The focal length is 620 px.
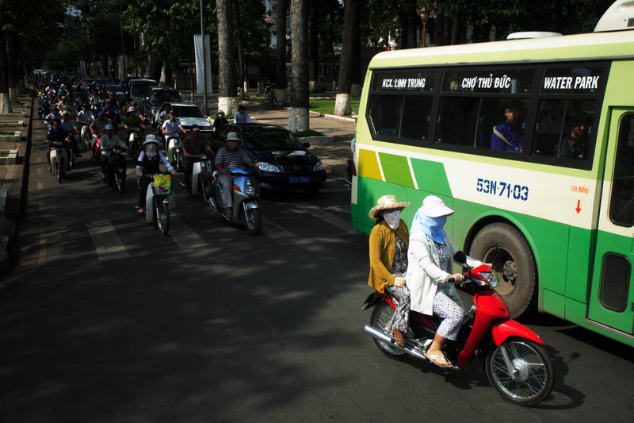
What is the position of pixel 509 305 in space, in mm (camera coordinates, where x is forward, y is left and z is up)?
(6816, -2136, -1044)

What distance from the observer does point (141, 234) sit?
1113cm

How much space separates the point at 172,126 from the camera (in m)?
19.6

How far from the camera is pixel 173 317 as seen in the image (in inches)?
277

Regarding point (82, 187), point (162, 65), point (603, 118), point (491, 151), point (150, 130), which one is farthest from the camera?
point (162, 65)

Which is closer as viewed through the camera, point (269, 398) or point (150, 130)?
point (269, 398)

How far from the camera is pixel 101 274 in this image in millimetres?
8688

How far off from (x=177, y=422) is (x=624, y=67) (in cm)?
496

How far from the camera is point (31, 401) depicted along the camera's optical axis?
5109 mm

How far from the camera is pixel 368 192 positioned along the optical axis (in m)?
9.49

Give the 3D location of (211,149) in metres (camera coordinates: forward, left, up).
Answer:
(14.94, 2.57, 1.50)

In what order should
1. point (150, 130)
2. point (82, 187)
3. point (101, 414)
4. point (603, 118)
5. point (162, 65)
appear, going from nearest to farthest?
1. point (101, 414)
2. point (603, 118)
3. point (82, 187)
4. point (150, 130)
5. point (162, 65)

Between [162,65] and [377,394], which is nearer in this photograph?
[377,394]

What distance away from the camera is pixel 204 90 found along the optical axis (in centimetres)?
2919

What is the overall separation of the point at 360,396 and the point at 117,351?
253 centimetres

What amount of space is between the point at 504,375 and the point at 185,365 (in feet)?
9.41

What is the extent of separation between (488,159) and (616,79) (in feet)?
5.84

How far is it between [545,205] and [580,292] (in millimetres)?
967

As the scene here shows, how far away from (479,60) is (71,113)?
1551 inches

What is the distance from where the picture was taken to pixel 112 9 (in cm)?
7281

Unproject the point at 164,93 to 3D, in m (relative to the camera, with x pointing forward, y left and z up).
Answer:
(34.00, 8.42, 6.52)

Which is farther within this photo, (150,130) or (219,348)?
(150,130)

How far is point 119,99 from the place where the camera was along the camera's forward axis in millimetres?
43938
